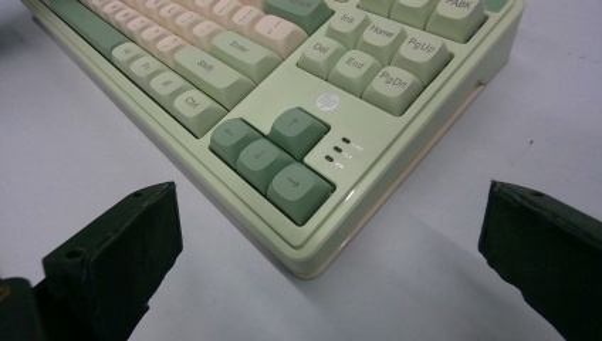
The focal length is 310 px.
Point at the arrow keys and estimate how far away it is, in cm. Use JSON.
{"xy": [273, 161], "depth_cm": 11.4}
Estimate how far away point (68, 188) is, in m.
0.167
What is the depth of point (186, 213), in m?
0.143
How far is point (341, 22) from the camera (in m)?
0.141
